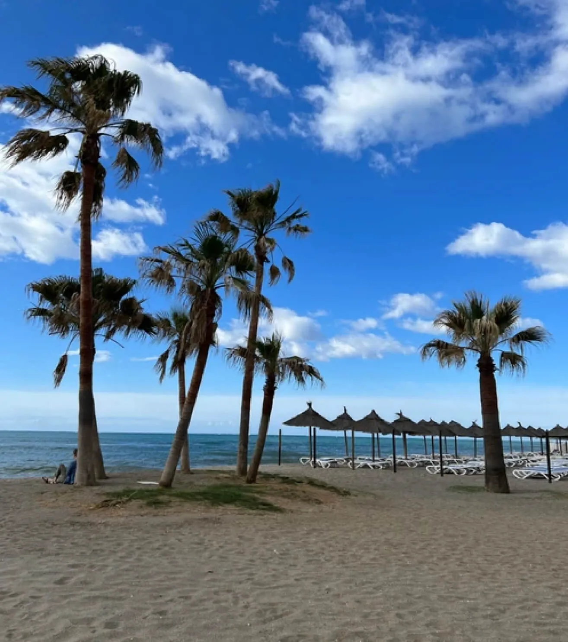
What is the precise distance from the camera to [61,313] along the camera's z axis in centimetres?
1580

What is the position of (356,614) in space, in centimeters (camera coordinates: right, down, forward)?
(62, 252, 471)

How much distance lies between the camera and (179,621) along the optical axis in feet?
14.4

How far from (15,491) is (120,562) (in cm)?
895

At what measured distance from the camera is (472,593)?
18.0 feet

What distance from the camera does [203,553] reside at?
23.0 ft

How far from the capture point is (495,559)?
23.8 feet

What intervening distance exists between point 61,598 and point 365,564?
352 cm

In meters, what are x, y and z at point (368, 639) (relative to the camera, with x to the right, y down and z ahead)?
(0.64, 2.41, 4.16)

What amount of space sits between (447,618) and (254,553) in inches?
118

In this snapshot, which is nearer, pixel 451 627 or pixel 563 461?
pixel 451 627

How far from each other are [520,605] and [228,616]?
275 cm

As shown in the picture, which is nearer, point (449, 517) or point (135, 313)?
point (449, 517)

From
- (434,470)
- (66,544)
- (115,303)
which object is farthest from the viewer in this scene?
(434,470)

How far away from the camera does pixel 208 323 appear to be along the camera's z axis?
13453 millimetres

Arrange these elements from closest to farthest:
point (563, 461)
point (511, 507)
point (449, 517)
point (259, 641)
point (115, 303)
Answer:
1. point (259, 641)
2. point (449, 517)
3. point (511, 507)
4. point (115, 303)
5. point (563, 461)

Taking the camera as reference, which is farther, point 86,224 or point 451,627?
point 86,224

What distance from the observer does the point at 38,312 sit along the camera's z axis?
16156mm

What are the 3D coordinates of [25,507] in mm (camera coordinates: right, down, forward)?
(-5206, 3751, 11055)

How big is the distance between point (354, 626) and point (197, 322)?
31.1ft

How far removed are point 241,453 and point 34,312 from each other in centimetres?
762

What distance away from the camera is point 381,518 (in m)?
10.7

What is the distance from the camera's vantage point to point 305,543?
7.89m
